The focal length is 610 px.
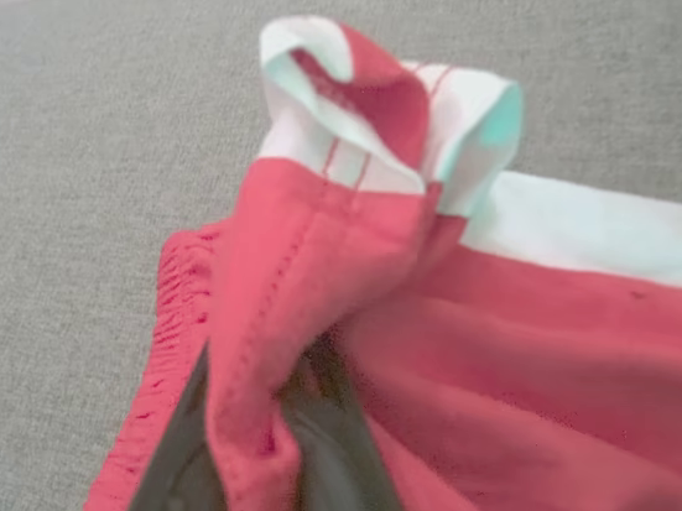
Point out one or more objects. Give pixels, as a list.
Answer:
- garment (581, 373)

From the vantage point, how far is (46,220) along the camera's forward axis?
23.5 cm

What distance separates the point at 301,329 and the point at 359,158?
0.027 m

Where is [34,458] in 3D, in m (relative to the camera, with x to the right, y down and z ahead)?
(-0.101, 0.067, 0.188)

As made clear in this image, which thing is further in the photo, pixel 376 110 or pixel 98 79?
pixel 98 79

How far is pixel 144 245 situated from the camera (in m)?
0.213

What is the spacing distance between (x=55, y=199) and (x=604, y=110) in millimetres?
201

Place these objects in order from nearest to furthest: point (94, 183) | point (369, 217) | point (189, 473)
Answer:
point (189, 473) → point (369, 217) → point (94, 183)

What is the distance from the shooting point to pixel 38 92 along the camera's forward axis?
283 mm

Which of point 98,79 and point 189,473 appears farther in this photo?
point 98,79

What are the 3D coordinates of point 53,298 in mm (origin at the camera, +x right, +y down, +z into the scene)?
(-106, 16, 215)

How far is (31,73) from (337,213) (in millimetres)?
276

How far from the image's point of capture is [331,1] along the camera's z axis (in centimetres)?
25.7

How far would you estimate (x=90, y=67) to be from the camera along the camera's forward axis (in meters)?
0.282

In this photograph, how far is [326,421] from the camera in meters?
0.076

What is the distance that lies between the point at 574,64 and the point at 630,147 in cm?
3.7

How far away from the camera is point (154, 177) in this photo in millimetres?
228

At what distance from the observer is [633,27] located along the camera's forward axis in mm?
206
